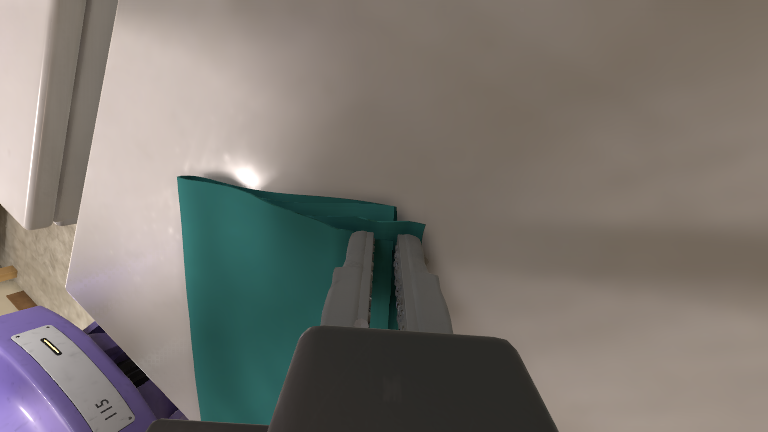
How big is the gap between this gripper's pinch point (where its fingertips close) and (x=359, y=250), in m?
0.027

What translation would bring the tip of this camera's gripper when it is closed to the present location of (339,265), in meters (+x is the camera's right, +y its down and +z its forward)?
(-0.024, 0.010, 0.013)

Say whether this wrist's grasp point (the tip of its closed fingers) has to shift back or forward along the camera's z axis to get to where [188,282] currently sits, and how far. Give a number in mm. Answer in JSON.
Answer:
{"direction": "forward", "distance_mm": 50}

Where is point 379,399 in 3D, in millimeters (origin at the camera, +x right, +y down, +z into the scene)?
(-1, 20, 37)

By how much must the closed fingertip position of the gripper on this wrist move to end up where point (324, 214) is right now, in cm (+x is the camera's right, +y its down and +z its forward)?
(-3.2, -1.7, 1.5)

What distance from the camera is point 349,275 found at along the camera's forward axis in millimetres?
123

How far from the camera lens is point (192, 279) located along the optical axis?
8.49 inches

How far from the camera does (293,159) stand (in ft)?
0.614

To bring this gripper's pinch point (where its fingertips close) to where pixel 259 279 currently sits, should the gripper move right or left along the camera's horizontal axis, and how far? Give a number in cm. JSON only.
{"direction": "left", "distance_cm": 7.7}

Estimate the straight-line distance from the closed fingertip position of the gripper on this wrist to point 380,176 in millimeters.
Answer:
36

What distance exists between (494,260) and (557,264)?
1.02 inches

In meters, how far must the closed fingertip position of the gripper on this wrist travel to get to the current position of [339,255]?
0.026

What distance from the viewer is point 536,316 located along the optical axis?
0.154 m

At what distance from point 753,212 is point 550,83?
83mm

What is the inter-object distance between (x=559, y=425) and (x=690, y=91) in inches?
5.92

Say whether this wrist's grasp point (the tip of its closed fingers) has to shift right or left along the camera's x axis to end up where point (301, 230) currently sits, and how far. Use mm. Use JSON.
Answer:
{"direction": "left", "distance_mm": 46}

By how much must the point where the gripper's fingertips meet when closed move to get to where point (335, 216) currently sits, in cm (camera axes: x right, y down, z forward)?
(-2.6, -1.6, 1.0)

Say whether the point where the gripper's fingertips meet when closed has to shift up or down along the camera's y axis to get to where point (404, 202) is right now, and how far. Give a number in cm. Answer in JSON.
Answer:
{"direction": "up", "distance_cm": 2.3}

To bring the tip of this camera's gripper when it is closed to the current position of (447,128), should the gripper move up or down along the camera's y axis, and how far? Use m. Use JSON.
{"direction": "up", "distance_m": 0.055}

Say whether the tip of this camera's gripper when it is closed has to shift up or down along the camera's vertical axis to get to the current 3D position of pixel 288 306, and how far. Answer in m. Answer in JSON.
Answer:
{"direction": "down", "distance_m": 0.039}
